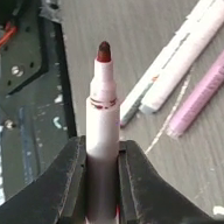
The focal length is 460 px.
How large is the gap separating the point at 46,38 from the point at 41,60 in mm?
24

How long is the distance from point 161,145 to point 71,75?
0.404 feet

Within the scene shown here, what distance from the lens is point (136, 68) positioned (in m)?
0.341

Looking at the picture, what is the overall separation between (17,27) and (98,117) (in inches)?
14.20

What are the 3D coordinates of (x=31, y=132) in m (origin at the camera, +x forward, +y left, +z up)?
(0.430, 0.075, -0.019)

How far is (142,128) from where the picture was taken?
1.078 ft

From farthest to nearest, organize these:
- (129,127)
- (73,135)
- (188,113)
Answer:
(73,135) > (129,127) > (188,113)

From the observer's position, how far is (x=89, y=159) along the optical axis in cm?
12.9

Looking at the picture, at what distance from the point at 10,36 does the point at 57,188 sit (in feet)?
1.268

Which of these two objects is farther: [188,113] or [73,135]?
[73,135]

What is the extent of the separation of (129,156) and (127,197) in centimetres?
2.8

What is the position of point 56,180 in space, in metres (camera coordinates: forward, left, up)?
(0.106, 0.013, -0.016)

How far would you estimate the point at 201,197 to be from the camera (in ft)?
0.934

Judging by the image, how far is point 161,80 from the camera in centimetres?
30.8

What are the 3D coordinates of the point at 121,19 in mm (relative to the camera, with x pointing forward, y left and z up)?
(362, -8, 74)

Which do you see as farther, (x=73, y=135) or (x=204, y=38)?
(x=73, y=135)

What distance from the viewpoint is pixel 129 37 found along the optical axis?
351mm

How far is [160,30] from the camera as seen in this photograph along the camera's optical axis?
32.9cm

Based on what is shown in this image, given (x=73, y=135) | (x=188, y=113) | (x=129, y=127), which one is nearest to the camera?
(x=188, y=113)

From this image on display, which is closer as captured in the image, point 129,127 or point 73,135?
point 129,127

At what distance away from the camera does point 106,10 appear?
37.7 cm

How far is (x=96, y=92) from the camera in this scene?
0.117 m

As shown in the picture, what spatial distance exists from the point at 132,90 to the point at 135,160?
0.224 meters
